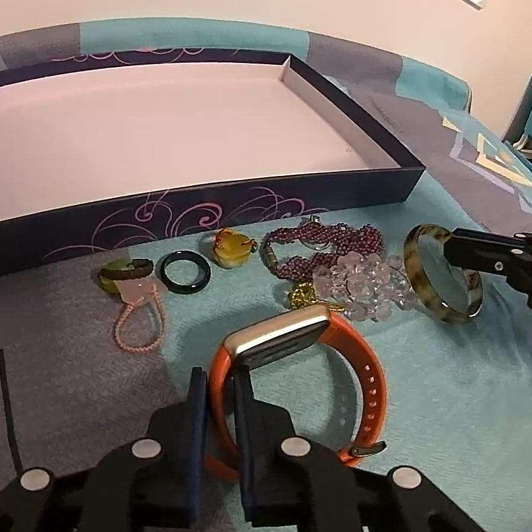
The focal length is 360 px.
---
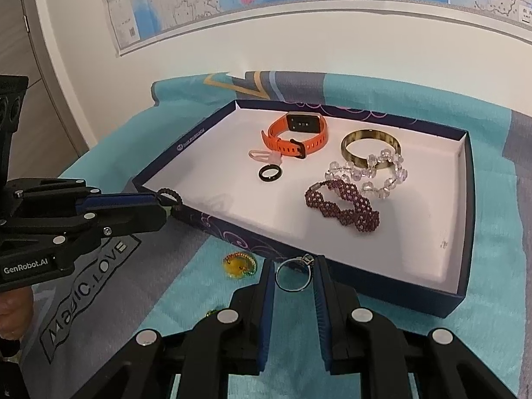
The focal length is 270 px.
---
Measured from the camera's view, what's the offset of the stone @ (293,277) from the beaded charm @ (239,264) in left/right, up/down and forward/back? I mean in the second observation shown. Right by 0.038 meters, then down by 0.008 meters, then back by 0.004 meters.
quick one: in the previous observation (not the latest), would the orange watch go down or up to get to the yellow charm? Up.
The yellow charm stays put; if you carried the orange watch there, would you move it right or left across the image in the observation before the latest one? Left.
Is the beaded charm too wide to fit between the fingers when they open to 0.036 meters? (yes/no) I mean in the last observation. No.
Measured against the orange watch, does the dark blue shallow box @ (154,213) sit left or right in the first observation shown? Left.
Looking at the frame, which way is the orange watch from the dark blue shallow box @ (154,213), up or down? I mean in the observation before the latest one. Down.
